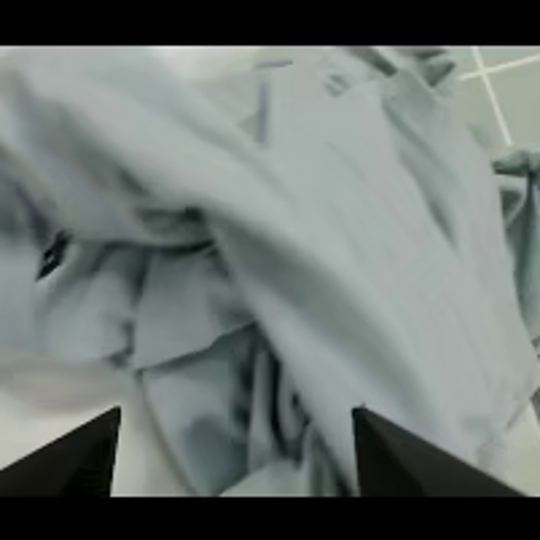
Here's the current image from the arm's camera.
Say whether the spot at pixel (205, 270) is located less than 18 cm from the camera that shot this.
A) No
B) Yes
A) No
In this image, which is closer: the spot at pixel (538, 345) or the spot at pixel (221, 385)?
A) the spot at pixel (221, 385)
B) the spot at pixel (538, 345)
A) the spot at pixel (221, 385)
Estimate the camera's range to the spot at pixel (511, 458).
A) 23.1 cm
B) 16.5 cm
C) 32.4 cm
C) 32.4 cm
